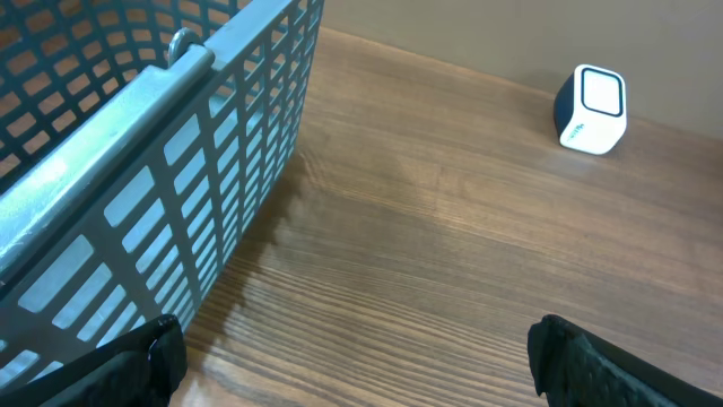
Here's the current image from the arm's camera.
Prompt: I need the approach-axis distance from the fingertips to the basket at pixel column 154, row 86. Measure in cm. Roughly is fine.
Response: approx. 7 centimetres

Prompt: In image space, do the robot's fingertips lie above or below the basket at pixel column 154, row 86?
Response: below

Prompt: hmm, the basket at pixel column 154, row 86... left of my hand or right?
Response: left

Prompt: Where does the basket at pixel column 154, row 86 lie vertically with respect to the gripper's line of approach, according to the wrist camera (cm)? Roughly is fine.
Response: up by 5 centimetres

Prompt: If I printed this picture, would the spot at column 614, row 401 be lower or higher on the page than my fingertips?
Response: lower

